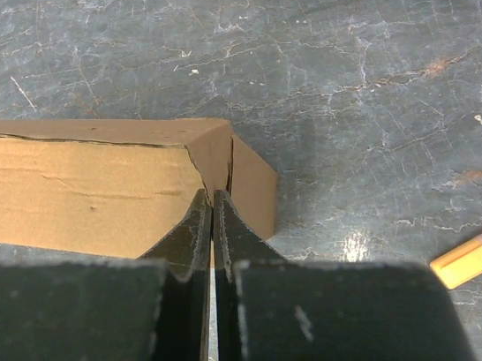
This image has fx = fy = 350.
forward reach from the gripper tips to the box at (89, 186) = 0.018 m.
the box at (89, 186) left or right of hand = Left.
